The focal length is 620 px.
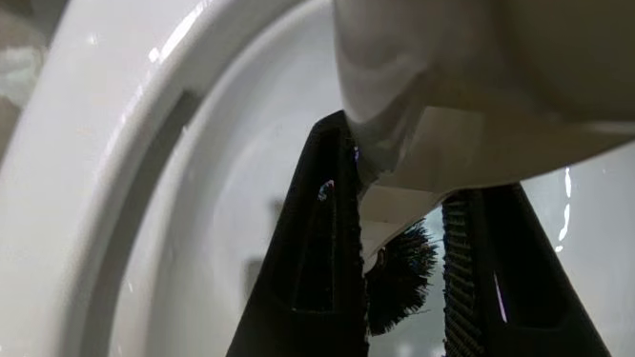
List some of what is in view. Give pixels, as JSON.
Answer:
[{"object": "toilet brush", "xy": [488, 9]}]

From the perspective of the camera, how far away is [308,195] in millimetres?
103

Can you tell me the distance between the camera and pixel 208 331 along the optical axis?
1.152 feet

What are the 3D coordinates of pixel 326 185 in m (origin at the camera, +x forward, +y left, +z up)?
(0.106, -0.002, -0.001)

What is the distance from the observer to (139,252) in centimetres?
30.2

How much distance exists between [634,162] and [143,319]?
268 millimetres

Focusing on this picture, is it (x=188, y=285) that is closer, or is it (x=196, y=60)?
(x=196, y=60)

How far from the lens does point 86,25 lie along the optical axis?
0.244m

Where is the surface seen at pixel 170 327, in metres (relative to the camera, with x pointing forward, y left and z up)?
(0.326, 0.077, -0.078)

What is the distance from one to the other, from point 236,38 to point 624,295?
248mm

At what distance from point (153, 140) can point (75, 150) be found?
3.6 cm

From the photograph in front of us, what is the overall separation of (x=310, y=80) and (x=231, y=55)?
67 millimetres

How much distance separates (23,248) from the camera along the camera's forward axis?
9.64 inches

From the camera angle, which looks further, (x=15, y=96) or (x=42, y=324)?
(x=15, y=96)

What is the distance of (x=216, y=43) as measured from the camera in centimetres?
26.7

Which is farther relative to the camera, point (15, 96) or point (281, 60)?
point (15, 96)

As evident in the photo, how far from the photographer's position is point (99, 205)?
24.8 cm

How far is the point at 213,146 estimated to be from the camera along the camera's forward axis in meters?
0.321
